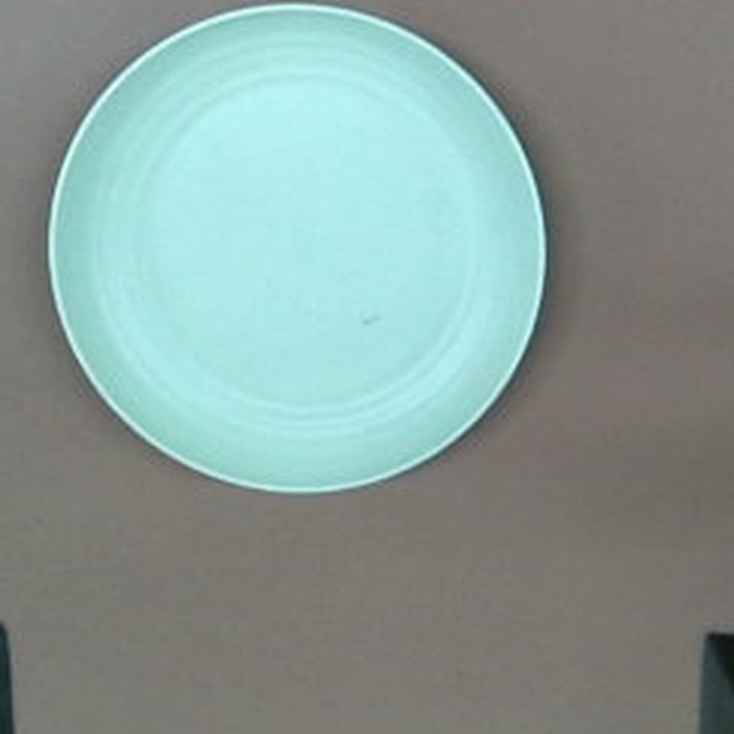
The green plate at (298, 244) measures 22.7 centimetres across.
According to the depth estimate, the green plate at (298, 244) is 55.8 centimetres from the camera.
